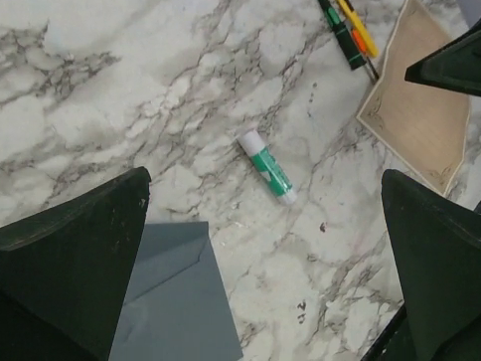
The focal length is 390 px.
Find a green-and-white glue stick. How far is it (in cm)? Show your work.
Location: (251, 141)
Opposite edges: (245, 132), (291, 203)
Span in the image = sqrt((291 - 245)^2 + (203 - 132)^2) = 85 px
Physical span: about 8.2 cm
Distance from the camera = focal length * physical span / span in the image = 390 * 8.2 / 85 = 37.6 cm
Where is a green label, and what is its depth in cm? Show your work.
Location: (264, 163)
Opposite edges: (258, 153), (285, 192)
Span in the image = sqrt((285 - 258)^2 + (192 - 153)^2) = 47 px
Physical span: about 4.5 cm
Distance from the camera = focal length * physical span / span in the image = 390 * 4.5 / 47 = 37.3 cm
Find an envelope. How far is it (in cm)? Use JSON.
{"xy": [176, 318], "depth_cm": 31.4}
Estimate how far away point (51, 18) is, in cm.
30.4
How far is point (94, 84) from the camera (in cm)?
31.4
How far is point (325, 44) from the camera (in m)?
0.465
